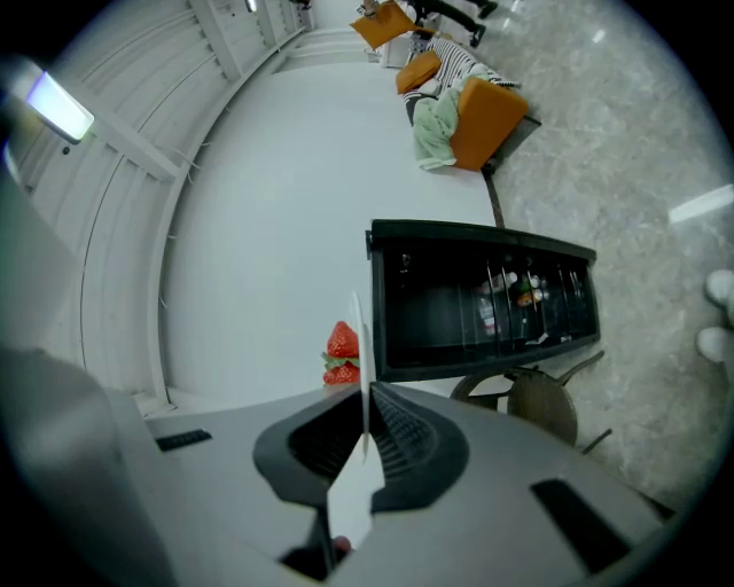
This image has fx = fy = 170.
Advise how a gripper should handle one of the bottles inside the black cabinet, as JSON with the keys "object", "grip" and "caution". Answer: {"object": "bottle", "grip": "close around the middle of the body with moderate force", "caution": "avoid knocking the neighbouring items or the shelves while pulling it out"}
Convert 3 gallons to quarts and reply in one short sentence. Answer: Three gallons equals 12 quarts.
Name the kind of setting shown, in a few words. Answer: An indoor room with white walls
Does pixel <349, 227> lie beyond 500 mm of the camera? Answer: Yes
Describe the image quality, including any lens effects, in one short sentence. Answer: The view is strongly curved by a fisheye lens, with dark corners and some softness in the details.
